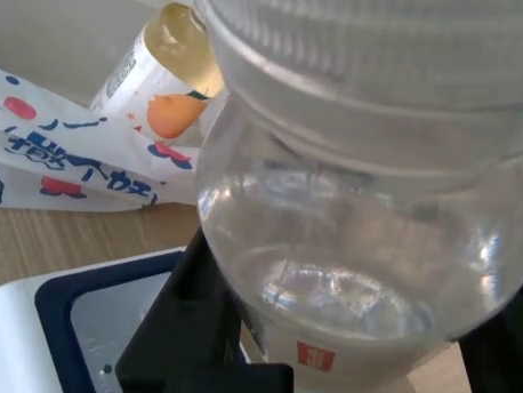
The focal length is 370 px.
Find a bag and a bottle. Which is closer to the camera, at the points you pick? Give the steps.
Bag: at (35, 154), depth ≈ 21.9 cm
Bottle: at (162, 85), depth ≈ 24.3 cm
Comparison: 21.9 < 24.3
Answer: bag
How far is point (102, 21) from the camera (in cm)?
32.4
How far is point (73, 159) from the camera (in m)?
0.226
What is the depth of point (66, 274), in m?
0.177
